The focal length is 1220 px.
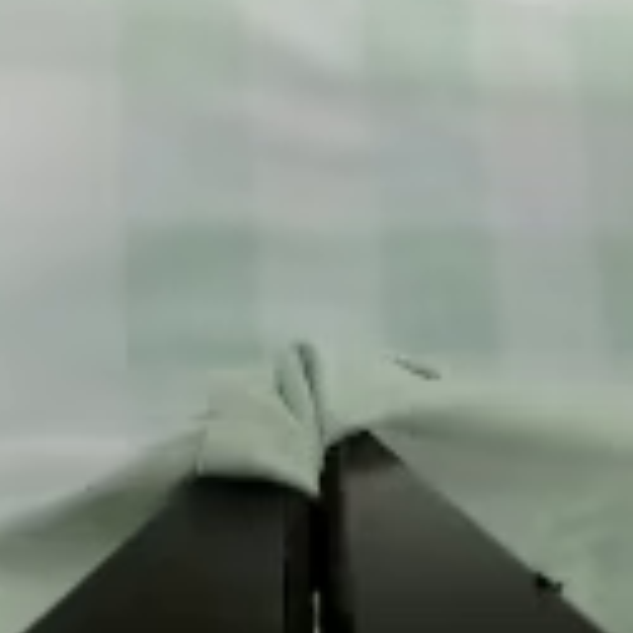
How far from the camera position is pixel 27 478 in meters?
0.313

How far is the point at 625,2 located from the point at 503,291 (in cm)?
11.8

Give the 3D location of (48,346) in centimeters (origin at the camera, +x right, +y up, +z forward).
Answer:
(-7.0, -0.8, 32.0)

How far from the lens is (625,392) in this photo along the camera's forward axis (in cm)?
38.6

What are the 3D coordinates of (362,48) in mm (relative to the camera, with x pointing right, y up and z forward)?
(14, 83, 373)

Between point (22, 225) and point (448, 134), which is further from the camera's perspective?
point (448, 134)

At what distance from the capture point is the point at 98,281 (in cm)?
32.8

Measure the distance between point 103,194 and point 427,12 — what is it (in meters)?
0.124

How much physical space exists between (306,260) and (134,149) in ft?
0.192

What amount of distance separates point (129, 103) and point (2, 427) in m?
0.097

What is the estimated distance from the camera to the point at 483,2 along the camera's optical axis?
1.289 ft

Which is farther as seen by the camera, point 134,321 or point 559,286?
point 559,286

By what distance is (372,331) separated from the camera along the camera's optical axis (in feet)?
1.172

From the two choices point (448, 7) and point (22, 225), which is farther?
point (448, 7)

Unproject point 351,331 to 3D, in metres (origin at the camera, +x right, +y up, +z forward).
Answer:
(0.010, -0.004, 0.355)

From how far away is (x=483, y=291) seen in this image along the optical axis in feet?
1.229

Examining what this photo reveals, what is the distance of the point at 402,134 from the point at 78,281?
0.112m

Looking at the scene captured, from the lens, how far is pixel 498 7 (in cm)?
39.5

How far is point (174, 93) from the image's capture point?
0.346 metres

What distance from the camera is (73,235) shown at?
328 mm
